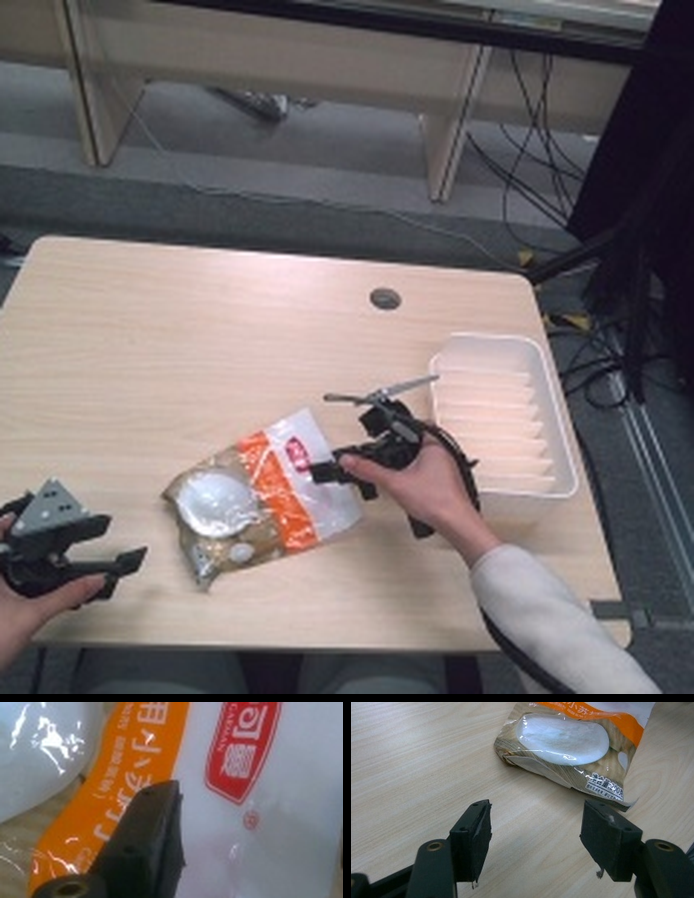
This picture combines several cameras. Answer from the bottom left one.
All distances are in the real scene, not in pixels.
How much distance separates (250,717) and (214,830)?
3.6cm

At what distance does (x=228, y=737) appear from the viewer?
129 millimetres

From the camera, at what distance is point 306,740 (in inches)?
4.39

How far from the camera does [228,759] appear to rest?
127 millimetres

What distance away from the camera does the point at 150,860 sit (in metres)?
0.073

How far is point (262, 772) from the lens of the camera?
11.9 centimetres

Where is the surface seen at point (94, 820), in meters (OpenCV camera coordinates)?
(-0.025, 0.007, 0.149)

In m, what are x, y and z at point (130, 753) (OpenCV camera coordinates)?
(-0.014, -0.016, 0.154)

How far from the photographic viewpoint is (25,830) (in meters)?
0.154

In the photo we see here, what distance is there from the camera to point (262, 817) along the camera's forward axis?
0.384 feet

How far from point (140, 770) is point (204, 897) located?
2.08 inches

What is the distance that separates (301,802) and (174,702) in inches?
2.65

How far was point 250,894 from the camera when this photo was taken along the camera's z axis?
4.48 inches

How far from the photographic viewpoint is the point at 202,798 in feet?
0.407

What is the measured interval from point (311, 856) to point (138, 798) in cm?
4.1

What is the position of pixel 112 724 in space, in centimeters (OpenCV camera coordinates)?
(-2.1, -2.8, 16.2)
